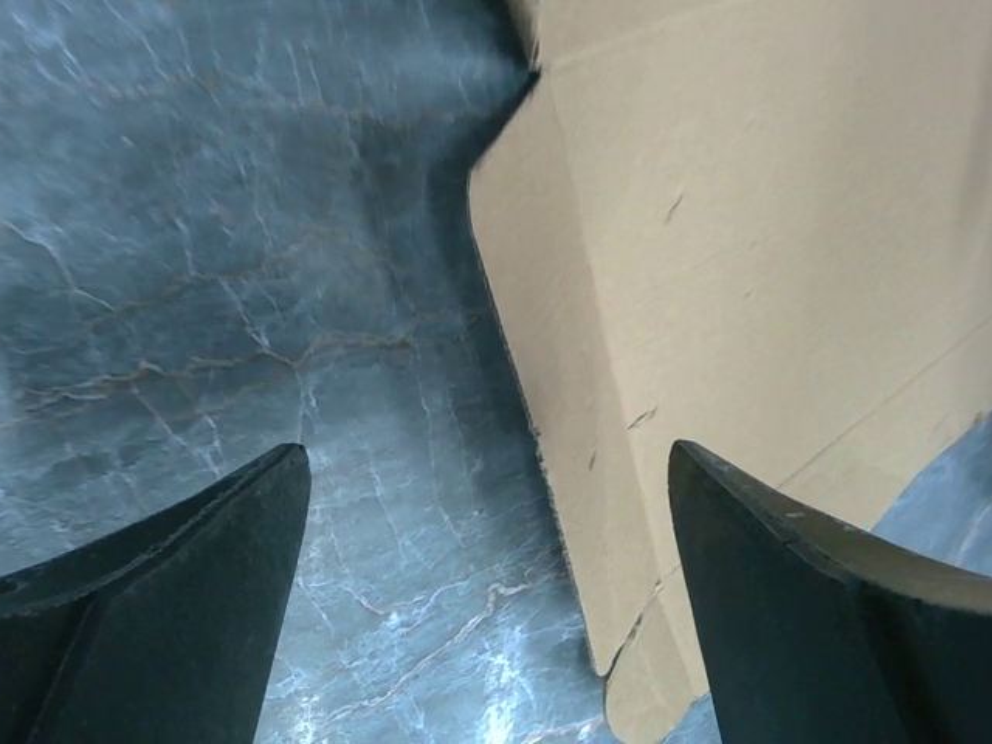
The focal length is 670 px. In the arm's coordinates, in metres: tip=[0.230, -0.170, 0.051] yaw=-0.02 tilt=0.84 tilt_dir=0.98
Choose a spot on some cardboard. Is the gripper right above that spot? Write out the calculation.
Cardboard: at (777, 185)
Where the gripper would land: (411, 417)
Gap right in the image ≈ 0.142 m
Gap up in the image ≈ 0.065 m
Image right, in the arm's axes = (cos(yaw), sin(yaw)) = (cos(-0.02), sin(-0.02)) = (1.000, -0.020)
Image up, in the arm's axes = (-sin(yaw), cos(yaw)) = (0.020, 1.000)
Move = gap right · image right + gap up · image up = 0.142 · (1.000, -0.020) + 0.065 · (0.020, 1.000) = (0.143, 0.062) m
New position = tip + move = (0.230, -0.170) + (0.143, 0.062) = (0.373, -0.108) m
Distance to move = √(0.143² + 0.062²) = 0.156 m
Lined up (within 0.02 m)? 0.156 ≥ 0.02, so no
